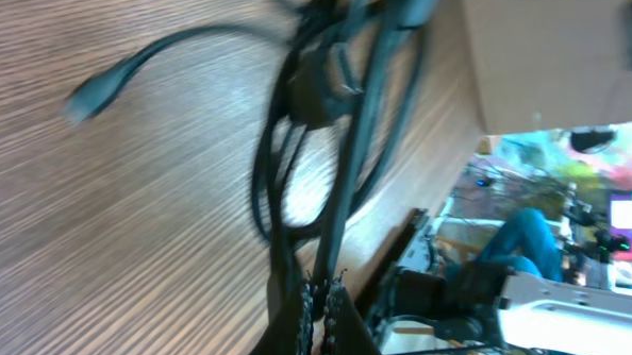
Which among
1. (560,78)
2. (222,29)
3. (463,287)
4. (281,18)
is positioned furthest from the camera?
(560,78)

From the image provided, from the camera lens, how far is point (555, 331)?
1.049 feet

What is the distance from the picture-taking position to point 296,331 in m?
0.07

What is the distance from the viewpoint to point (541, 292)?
33.9 cm

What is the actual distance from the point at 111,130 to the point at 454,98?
0.61 metres

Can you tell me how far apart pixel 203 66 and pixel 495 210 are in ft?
7.81

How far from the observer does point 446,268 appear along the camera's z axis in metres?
0.43

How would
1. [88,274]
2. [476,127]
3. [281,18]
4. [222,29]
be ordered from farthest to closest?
[476,127] > [281,18] > [222,29] > [88,274]

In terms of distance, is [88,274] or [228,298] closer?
[88,274]

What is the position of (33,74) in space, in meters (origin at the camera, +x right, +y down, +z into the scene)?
(-0.167, -0.061, 0.204)

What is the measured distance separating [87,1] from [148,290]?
0.20 metres

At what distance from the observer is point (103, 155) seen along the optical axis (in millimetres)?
232

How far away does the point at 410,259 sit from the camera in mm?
497

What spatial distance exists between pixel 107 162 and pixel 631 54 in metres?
0.80

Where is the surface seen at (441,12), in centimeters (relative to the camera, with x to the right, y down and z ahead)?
(22.6, -30.0, 61.8)

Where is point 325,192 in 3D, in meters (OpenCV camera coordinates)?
(0.010, 0.018, 0.394)

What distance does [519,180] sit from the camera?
7.203 feet

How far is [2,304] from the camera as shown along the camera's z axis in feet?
0.64

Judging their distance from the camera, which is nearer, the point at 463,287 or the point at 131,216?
the point at 131,216

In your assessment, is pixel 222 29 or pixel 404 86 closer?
pixel 222 29

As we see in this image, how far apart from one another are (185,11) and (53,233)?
18.5 centimetres

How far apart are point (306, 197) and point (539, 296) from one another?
253 mm

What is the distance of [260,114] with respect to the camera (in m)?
0.33
